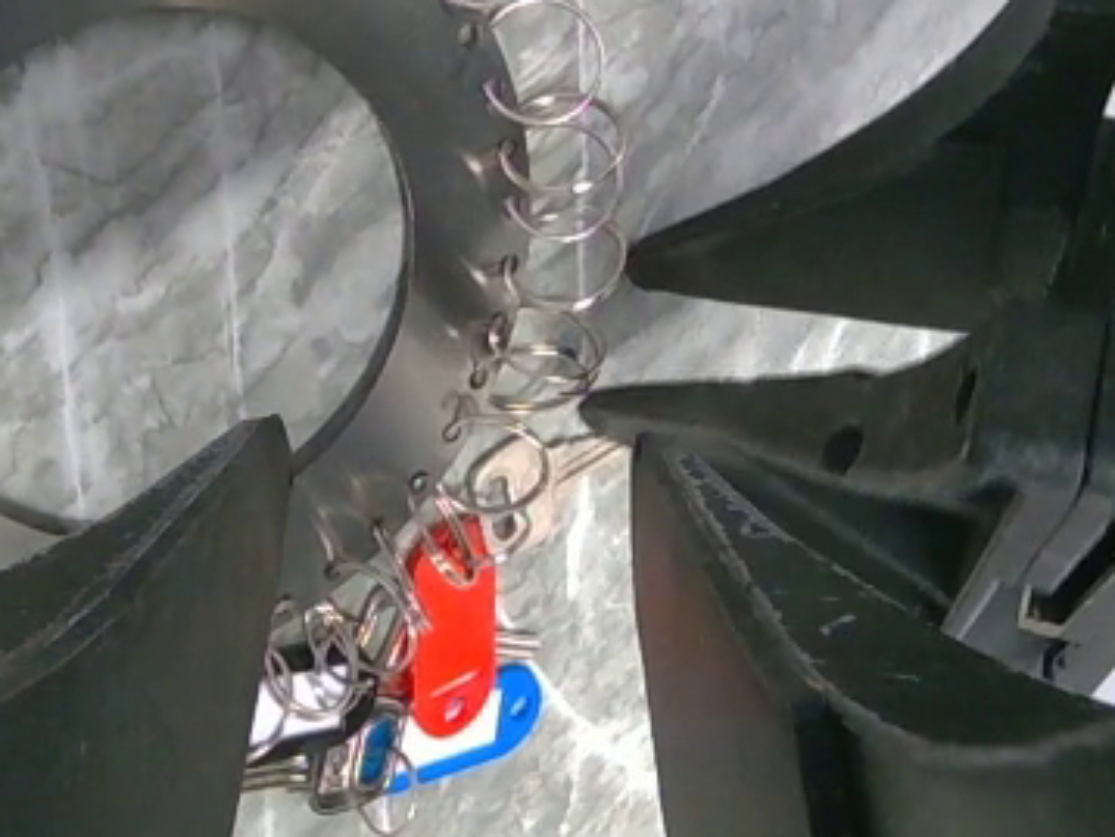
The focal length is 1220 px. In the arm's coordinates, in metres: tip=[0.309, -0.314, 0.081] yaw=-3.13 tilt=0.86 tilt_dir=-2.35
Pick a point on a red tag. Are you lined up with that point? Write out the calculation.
Red tag: pixel (456, 654)
Going straight down, the gripper lands at: (208, 311)
Error right in the image ~ 0.048 m
Error up in the image ~ -0.085 m
Image right, in the arm's axes = (cos(yaw), sin(yaw)) = (cos(-3.13), sin(-3.13)) = (-1.000, -0.012)
Image up, in the arm's axes = (-sin(yaw), cos(yaw)) = (0.012, -1.000)
Move = error right * image right + error up * image up = 0.048 * (-1.000, -0.012) + (-0.085) * (0.012, -1.000) = (-0.049, 0.084) m
Target = tip + move = (0.309, -0.314) + (-0.049, 0.084) = (0.260, -0.230) m
Length of the move = sqrt((-0.049)**2 + 0.084**2) = 0.097 m
Lined up (within 0.02 m)? 0.097 >= 0.02, so no
